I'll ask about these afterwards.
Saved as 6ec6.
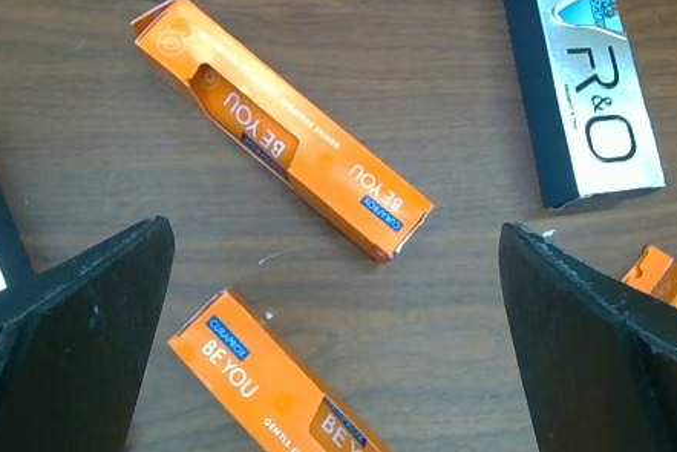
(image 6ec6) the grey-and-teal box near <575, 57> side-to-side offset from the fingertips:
11.5 cm to the right
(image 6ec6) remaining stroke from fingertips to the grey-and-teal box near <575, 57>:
15.1 cm
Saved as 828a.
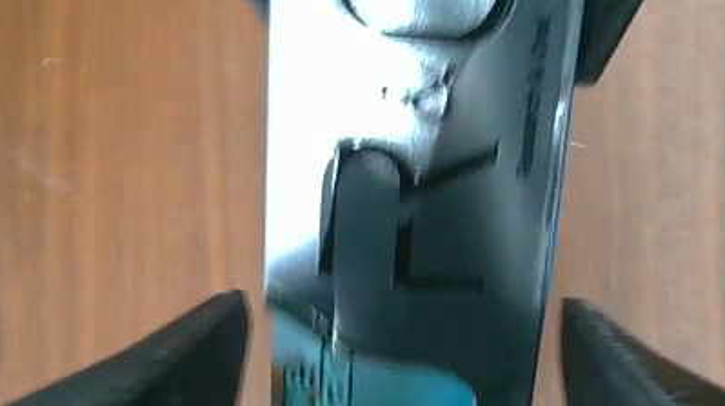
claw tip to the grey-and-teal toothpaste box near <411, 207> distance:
4.7 cm
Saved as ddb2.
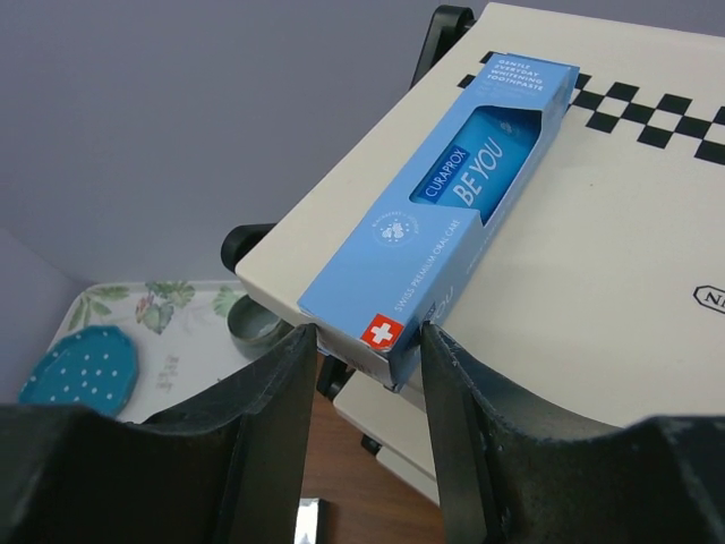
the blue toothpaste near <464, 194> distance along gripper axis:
5.5 cm
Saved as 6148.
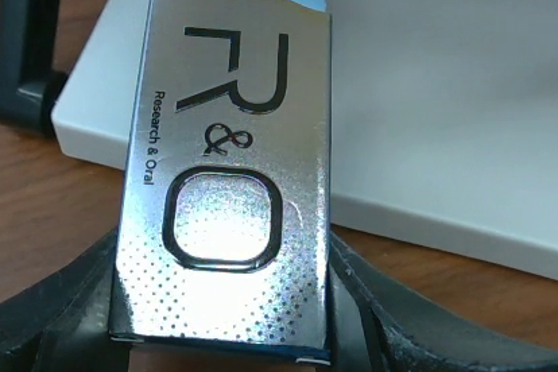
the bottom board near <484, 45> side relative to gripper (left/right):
right
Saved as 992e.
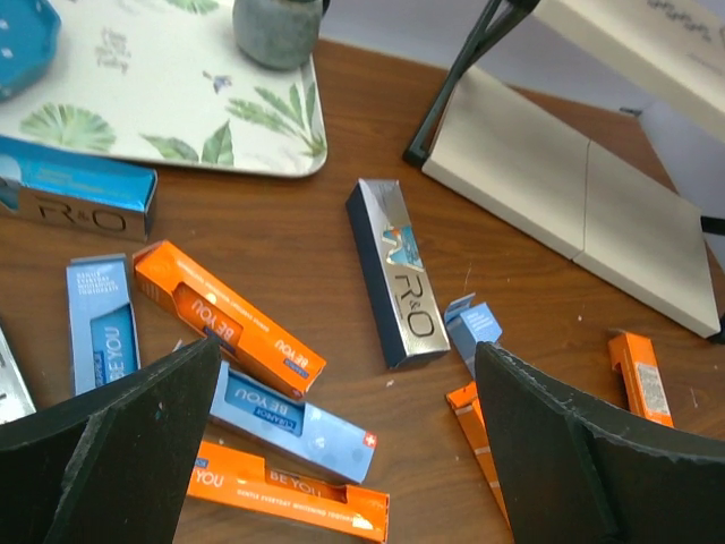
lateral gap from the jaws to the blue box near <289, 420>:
5.1 cm to the left
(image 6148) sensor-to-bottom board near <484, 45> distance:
20.7 cm
